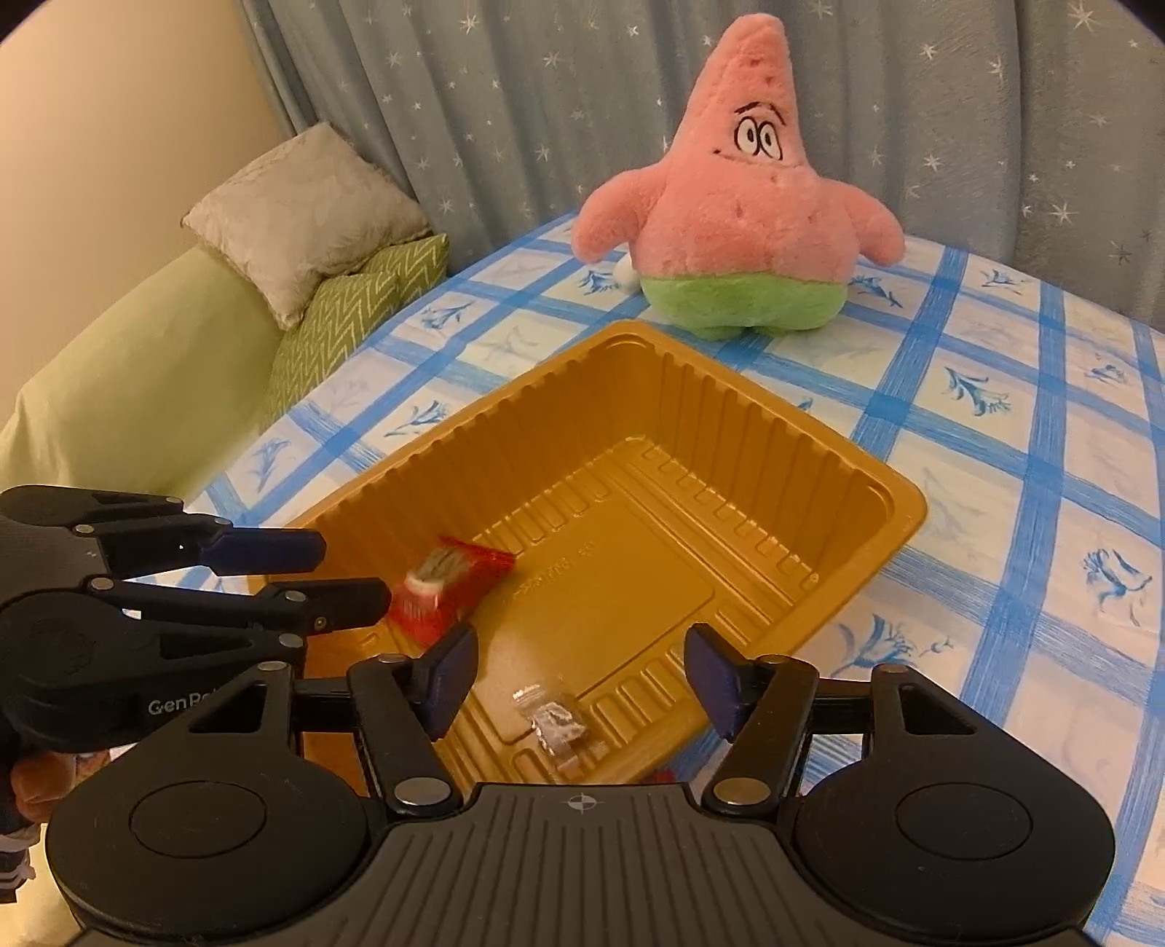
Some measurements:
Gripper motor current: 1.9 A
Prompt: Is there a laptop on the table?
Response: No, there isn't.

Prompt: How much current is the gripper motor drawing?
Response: The gripper motor is drawing 1.9 A.

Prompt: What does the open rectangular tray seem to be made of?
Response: Molded plastic.

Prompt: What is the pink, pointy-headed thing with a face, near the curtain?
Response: It is a plush toy that looks like the cartoon starfish Patrick Star.

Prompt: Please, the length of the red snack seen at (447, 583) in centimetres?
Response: 6.2cm

